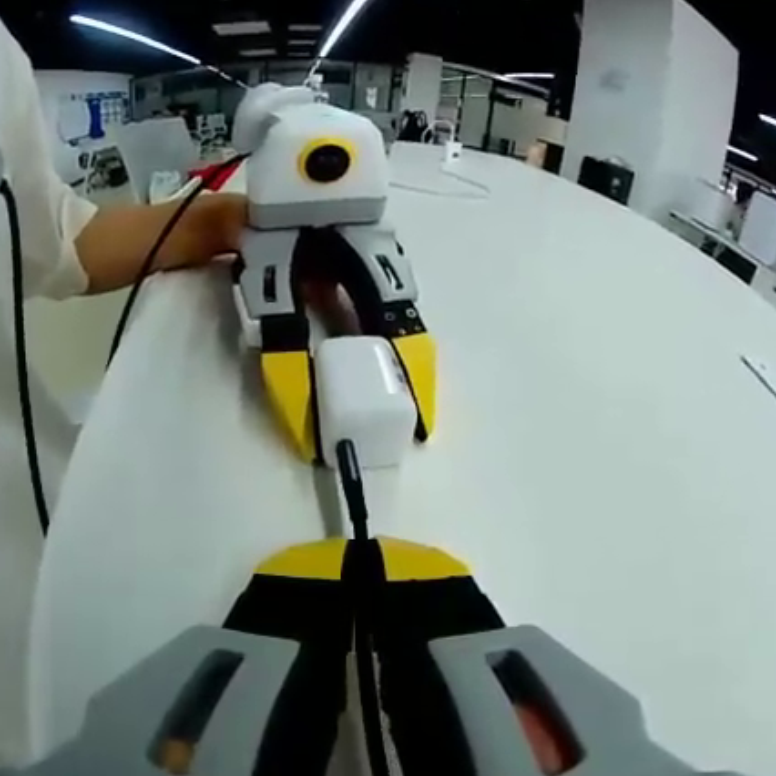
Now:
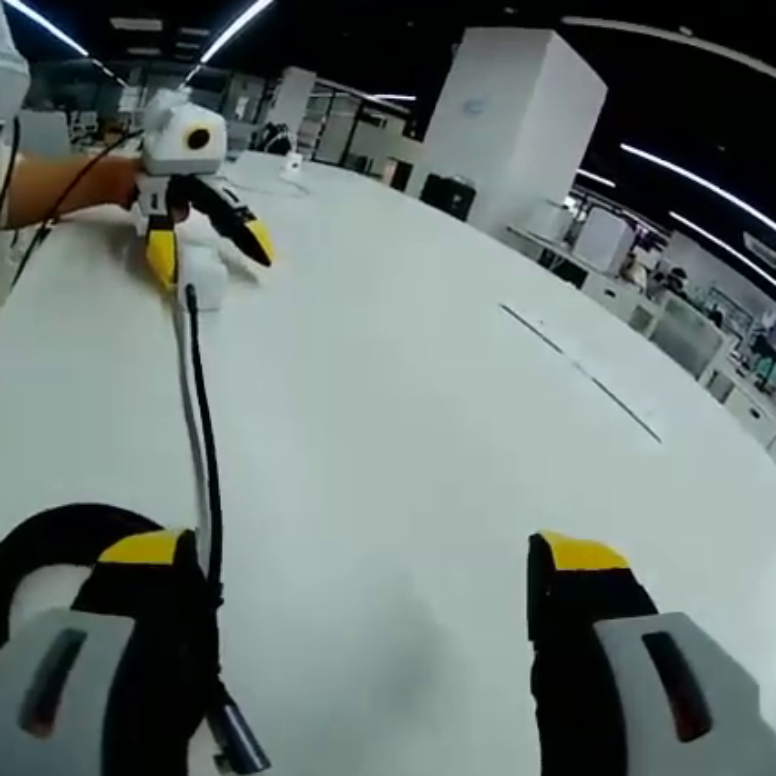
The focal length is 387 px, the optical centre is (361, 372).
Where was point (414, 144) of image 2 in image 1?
[560, 124]
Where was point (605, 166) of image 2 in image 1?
[745, 138]
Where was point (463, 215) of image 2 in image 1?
[624, 200]
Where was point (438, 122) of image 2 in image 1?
[581, 100]
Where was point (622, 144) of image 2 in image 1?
[760, 115]
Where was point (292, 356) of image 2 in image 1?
[579, 563]
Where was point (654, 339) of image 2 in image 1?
out of view
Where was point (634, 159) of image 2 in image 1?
[774, 130]
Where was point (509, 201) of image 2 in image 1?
[667, 183]
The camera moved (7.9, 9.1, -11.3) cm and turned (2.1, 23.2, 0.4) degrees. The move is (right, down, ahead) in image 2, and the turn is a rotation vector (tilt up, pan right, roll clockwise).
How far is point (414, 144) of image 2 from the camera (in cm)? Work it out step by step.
Same point in image 1: (560, 124)
Lens distortion: too large to triangulate
Depth ≈ 352.5 cm
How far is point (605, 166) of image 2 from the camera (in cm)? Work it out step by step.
Same point in image 1: (745, 138)
Lens distortion: too large to triangulate
Depth ≈ 444.1 cm
